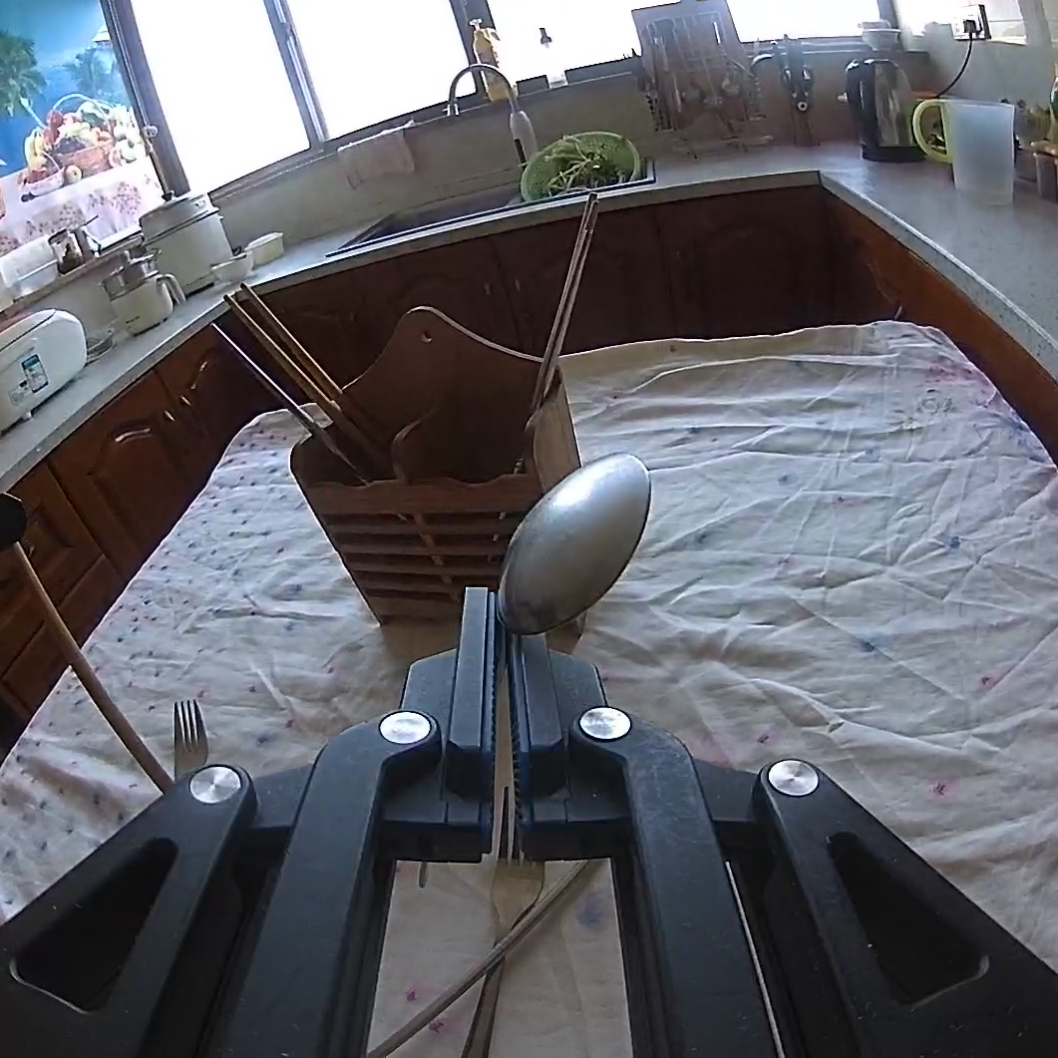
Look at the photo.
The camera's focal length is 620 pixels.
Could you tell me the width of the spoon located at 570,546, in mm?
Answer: 20 mm
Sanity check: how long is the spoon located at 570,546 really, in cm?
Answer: 4.0 cm
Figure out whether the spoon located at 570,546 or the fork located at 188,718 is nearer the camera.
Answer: the spoon
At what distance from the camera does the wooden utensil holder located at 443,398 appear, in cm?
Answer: 35.2 cm
